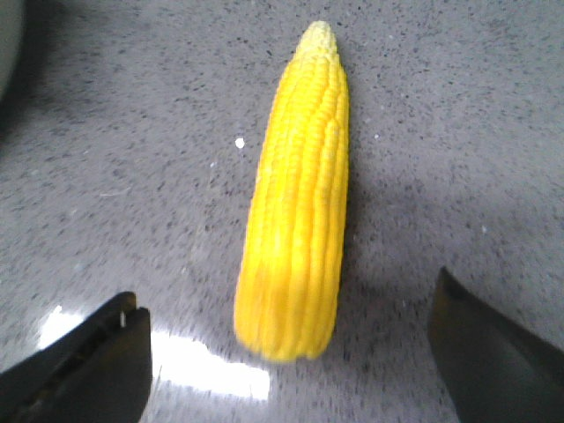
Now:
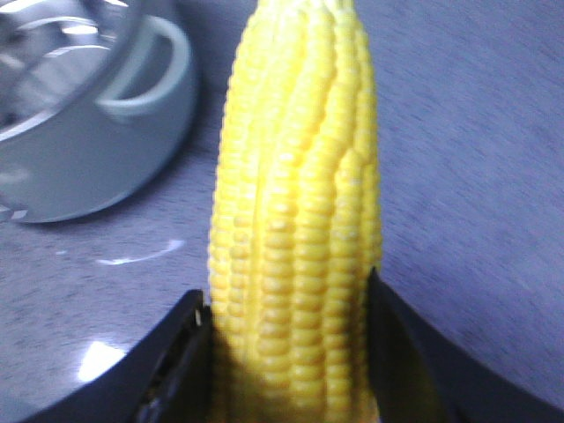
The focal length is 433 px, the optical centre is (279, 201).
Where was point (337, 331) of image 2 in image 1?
moved
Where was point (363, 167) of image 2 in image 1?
moved
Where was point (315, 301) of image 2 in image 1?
moved
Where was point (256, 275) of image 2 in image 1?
moved
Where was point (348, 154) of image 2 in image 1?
moved
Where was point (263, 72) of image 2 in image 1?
moved
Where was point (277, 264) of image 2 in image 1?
moved
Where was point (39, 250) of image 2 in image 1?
out of view
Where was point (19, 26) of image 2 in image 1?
out of view
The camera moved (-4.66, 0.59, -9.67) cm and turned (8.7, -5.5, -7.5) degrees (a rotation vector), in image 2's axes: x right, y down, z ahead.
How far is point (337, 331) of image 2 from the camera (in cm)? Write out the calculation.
In image 1: it moved, so can't triangulate
Depth ≈ 9.8 cm
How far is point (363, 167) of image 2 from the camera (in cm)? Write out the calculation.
In image 1: it moved, so can't triangulate
Depth ≈ 10.6 cm
